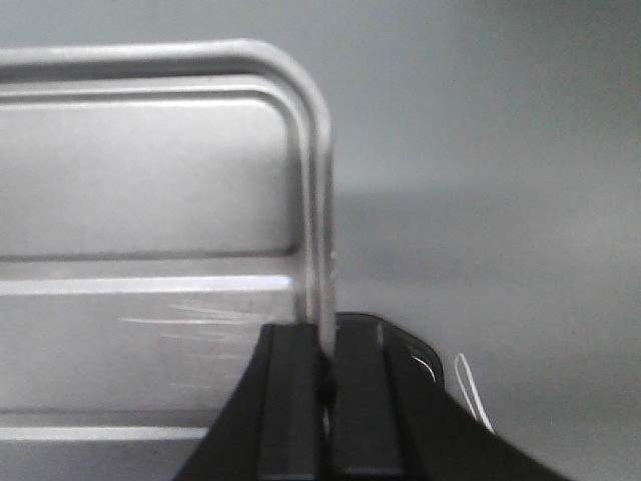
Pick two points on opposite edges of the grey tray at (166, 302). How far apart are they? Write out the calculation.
Real span: about 10.1 cm
Opposite edges: (166, 45), (166, 448)
Span in the image = 448 - 45 = 403 px
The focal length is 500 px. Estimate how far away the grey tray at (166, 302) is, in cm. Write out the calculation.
Distance from the camera = focal length * real span / span in the image = 500 * 10.1 / 403 = 12.5 cm
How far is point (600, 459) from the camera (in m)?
0.980
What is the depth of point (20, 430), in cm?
13.4
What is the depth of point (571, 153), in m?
0.997
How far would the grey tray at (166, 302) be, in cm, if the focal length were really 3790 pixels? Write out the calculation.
Distance from the camera = focal length * real span / span in the image = 3790 * 10.1 / 403 = 95.0 cm
